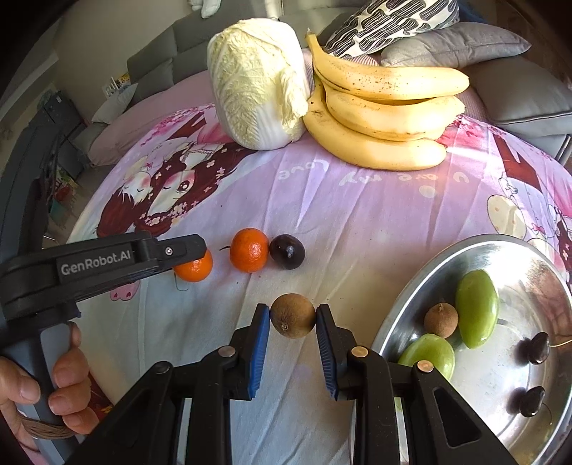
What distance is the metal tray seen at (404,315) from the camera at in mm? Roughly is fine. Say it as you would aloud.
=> One hundred nineteen millimetres.
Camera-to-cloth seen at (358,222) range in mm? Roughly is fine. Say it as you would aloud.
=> One hundred eighty-four millimetres.
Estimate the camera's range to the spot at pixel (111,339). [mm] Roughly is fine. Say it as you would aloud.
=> One hundred eighty-five millimetres.
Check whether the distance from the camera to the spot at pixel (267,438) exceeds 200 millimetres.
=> No.
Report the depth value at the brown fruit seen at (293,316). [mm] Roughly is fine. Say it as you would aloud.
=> One hundred fourteen millimetres.
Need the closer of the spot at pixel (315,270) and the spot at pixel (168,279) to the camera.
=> The spot at pixel (315,270).
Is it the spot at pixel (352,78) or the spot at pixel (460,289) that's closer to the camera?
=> The spot at pixel (460,289).
